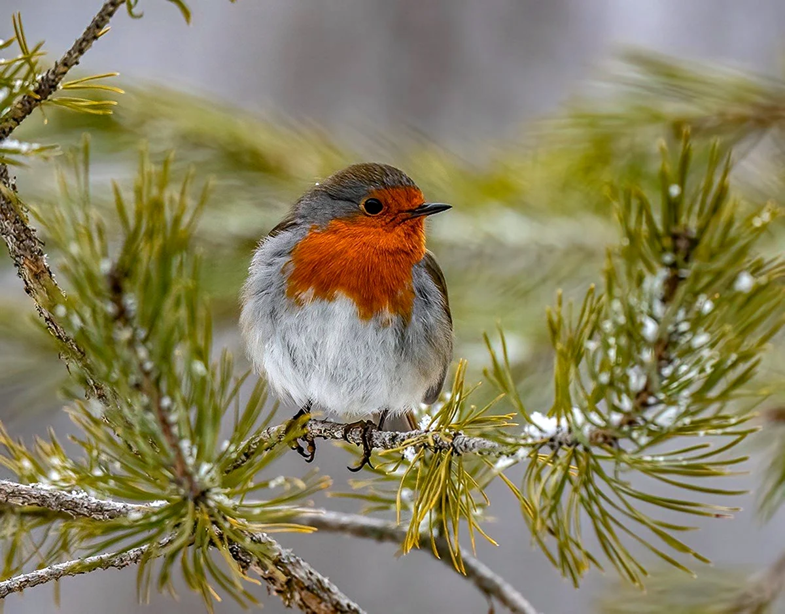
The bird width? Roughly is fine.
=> about 0.08 m
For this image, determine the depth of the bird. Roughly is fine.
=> about 0.51 m
